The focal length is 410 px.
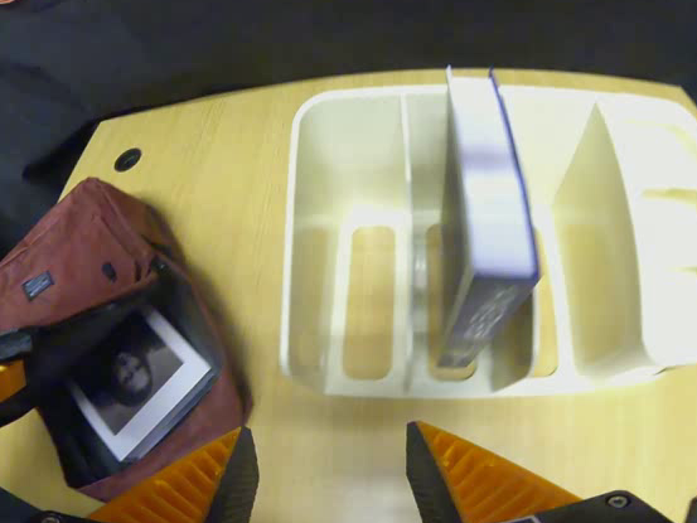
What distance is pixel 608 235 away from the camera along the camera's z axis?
277 millimetres

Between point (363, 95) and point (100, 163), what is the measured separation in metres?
0.560

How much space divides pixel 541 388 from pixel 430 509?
0.302 metres

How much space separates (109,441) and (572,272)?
52.7cm

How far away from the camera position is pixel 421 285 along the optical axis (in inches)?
15.79

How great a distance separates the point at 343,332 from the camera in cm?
39.5

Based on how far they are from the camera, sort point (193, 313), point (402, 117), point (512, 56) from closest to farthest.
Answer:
point (402, 117)
point (193, 313)
point (512, 56)

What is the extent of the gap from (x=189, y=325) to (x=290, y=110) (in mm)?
400

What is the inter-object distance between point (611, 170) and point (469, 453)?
0.267 metres

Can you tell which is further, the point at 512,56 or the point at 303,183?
the point at 512,56

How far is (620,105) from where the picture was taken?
0.839 ft

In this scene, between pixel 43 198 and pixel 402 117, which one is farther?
pixel 43 198

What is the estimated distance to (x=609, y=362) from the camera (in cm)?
26.5

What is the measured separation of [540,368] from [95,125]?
88.9 cm

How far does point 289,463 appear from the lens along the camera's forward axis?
349mm

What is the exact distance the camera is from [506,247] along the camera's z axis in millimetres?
178

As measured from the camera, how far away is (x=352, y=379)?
375mm

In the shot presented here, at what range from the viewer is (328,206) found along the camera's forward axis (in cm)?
39.8

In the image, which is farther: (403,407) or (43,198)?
(43,198)

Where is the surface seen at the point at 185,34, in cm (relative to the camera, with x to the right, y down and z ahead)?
(-21.6, -35.8, 44.1)

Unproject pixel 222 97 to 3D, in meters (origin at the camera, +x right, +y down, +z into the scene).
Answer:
(-0.213, -0.325, 0.623)

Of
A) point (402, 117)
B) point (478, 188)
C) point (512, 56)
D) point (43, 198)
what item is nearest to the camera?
point (478, 188)

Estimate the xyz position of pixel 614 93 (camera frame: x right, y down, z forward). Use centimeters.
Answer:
(44.3, -30.8, 50.1)
